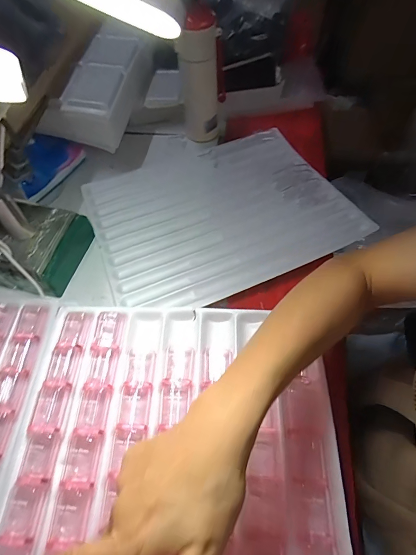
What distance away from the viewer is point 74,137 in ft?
1.860

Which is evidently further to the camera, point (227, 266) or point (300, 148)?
point (300, 148)

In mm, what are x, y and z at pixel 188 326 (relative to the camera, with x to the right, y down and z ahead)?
(-24, 59, 389)

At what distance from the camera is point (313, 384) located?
13.41 inches

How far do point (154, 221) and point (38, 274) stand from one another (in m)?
0.191

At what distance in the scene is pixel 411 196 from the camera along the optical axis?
961 mm

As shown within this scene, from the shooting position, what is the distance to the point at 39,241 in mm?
458

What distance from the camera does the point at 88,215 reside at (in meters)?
0.545

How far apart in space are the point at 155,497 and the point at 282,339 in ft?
0.457

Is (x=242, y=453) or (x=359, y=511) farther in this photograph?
(x=359, y=511)

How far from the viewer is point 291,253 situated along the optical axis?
0.479 metres

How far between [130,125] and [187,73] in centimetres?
15.2

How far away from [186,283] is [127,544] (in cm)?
31.8

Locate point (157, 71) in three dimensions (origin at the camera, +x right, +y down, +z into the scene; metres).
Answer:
(-0.108, -0.439, 0.695)

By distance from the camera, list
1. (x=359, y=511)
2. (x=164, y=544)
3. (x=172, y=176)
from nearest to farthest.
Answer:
1. (x=164, y=544)
2. (x=359, y=511)
3. (x=172, y=176)

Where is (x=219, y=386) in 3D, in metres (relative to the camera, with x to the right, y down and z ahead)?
(0.008, 0.080, 0.237)

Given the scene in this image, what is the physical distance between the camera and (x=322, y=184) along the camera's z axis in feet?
1.789

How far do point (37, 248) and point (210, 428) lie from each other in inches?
14.42

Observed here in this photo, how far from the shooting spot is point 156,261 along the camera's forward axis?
0.492 m

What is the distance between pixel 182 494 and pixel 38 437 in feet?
0.648

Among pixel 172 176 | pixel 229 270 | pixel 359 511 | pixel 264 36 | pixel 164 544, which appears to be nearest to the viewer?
pixel 164 544

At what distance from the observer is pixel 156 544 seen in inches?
7.00

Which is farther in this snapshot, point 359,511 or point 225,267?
point 225,267
